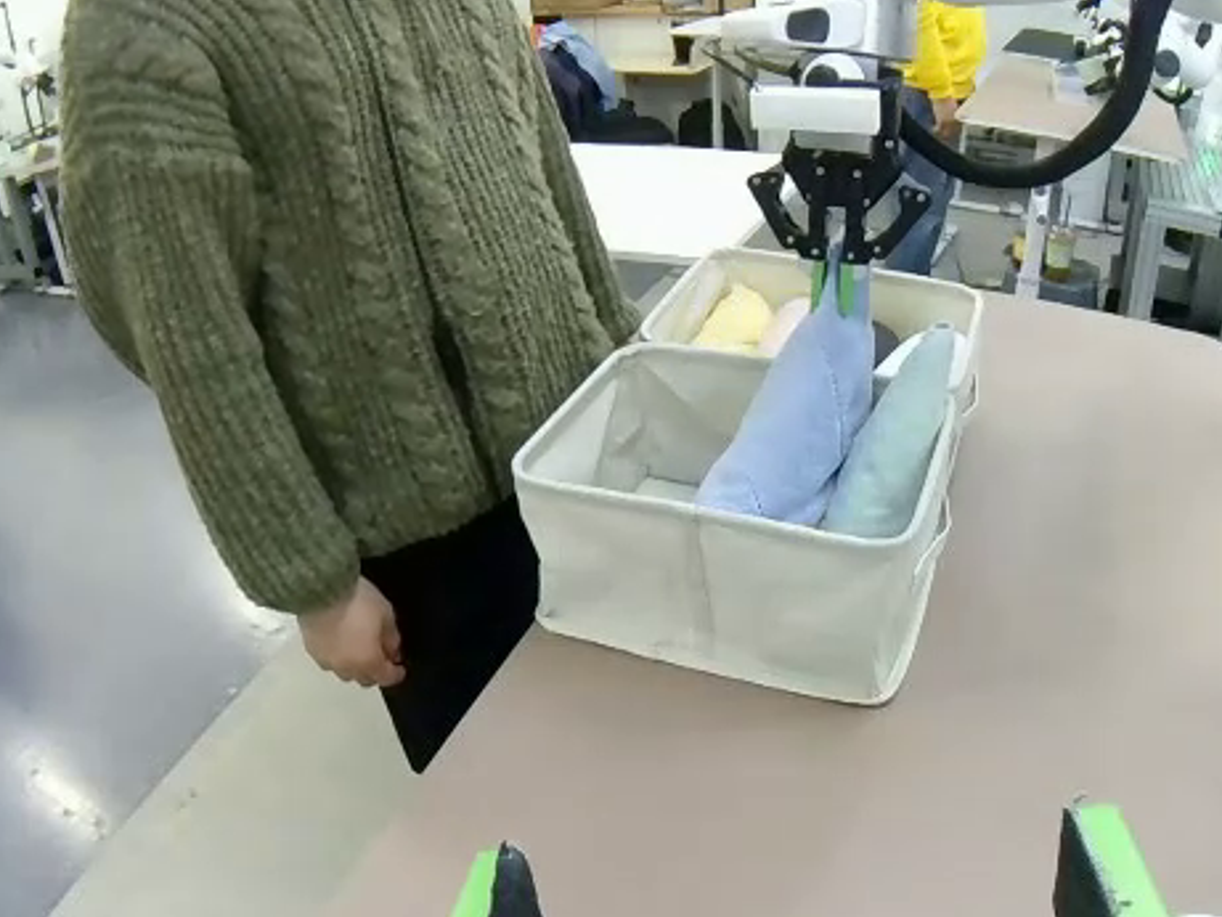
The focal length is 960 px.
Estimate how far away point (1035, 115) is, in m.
2.006
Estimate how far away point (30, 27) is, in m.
3.883
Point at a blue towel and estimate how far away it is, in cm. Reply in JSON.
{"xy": [809, 412], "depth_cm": 64.9}
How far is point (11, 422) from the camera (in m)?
2.871
